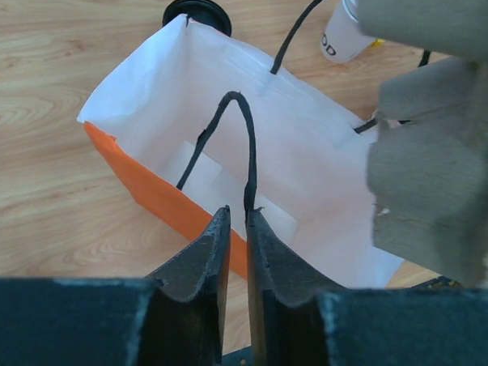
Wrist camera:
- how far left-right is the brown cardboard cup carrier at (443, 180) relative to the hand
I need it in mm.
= right 66
